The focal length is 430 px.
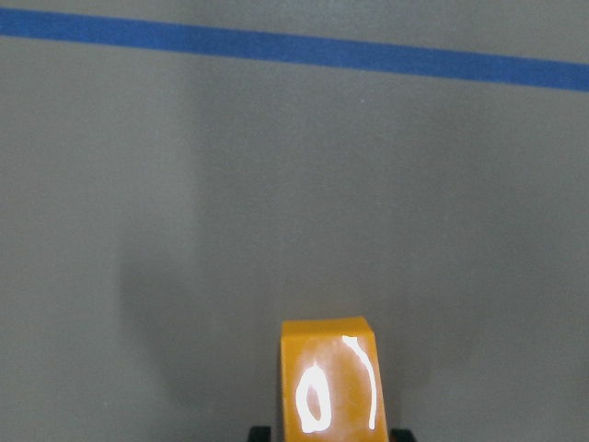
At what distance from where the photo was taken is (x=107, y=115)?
0.506ft

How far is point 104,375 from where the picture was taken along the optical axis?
0.523 feet

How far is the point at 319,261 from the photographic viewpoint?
6.22 inches

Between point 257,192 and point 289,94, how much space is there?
0.038m

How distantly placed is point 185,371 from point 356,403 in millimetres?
66

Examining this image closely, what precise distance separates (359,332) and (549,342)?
7.8cm

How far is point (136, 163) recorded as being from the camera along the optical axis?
155 mm

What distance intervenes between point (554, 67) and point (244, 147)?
117 mm

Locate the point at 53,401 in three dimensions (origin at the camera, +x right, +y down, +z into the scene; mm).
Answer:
(-91, 68, 160)

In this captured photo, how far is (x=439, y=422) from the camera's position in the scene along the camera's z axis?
162 mm

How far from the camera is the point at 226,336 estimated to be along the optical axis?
0.159m

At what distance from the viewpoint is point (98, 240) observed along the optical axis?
157mm

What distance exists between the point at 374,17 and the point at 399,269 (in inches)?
3.63

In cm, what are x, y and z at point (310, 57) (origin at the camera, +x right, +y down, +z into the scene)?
(0.5, -5.9, 15.4)

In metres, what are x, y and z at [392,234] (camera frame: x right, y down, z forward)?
(0.036, 0.005, 0.158)

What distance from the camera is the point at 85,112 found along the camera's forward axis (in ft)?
0.506

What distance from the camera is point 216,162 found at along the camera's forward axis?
0.156 metres
